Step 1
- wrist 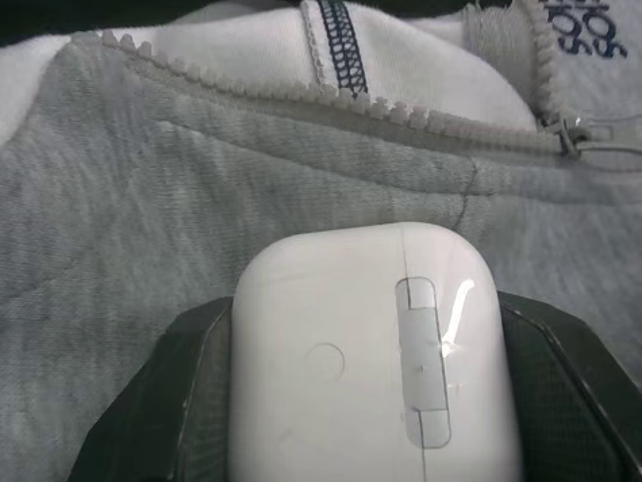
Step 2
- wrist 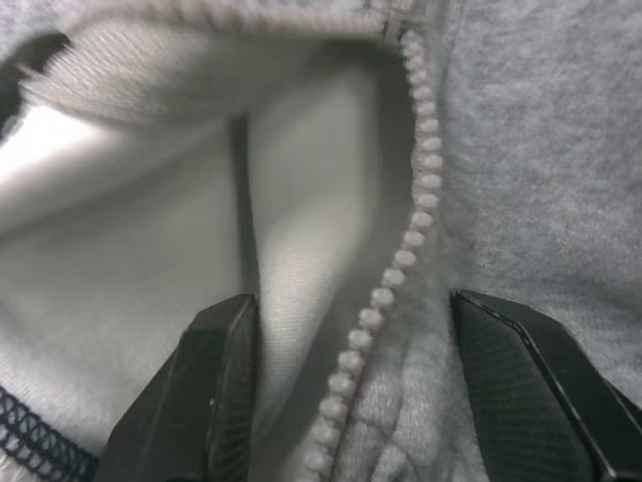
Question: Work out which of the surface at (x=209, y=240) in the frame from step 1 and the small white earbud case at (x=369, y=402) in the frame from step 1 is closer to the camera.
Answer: The small white earbud case at (x=369, y=402) in the frame from step 1

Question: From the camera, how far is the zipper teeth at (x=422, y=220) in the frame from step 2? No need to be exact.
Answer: 9 cm

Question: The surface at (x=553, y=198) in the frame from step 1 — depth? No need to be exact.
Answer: 11 cm

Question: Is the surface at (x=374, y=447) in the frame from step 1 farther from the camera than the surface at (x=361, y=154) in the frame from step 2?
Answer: No

